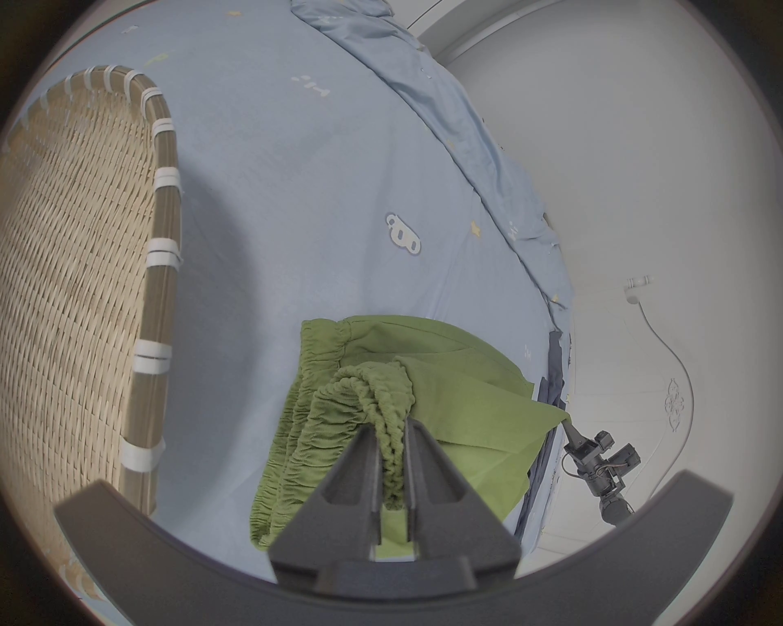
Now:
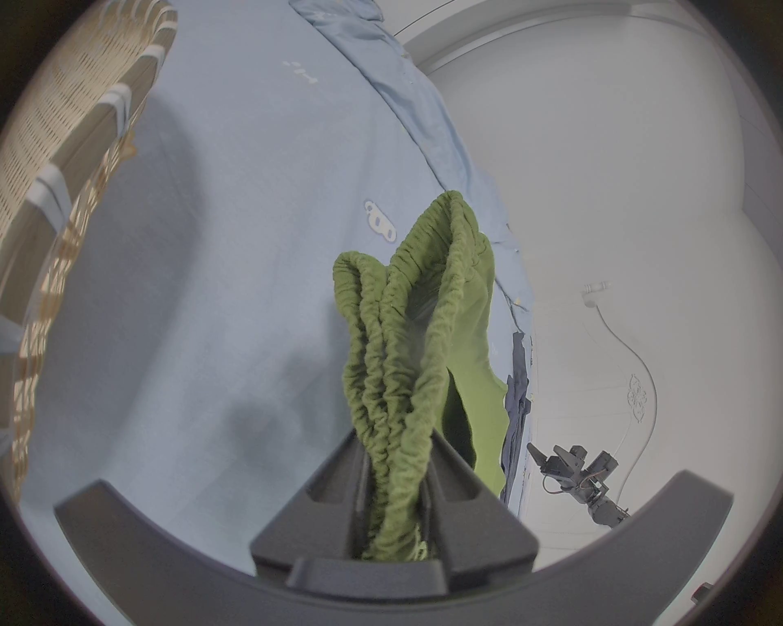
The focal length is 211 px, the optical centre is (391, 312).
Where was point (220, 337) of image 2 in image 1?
[254, 363]
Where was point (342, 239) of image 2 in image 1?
[364, 259]
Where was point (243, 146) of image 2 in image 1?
[259, 178]
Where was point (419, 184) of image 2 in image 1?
[444, 186]
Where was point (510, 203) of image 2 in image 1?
[547, 191]
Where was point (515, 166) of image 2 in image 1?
[549, 152]
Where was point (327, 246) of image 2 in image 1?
[349, 269]
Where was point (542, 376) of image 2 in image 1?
[580, 376]
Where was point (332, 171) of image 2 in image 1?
[351, 189]
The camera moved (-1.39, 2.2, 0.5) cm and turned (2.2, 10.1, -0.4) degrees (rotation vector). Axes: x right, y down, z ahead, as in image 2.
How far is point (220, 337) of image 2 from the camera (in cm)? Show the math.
Same point in image 1: (254, 363)
Lens distortion: too large to triangulate
Estimated depth: about 9.3 cm
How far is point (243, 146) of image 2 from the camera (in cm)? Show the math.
Same point in image 1: (259, 178)
Lens distortion: too large to triangulate
Estimated depth: about 10.8 cm
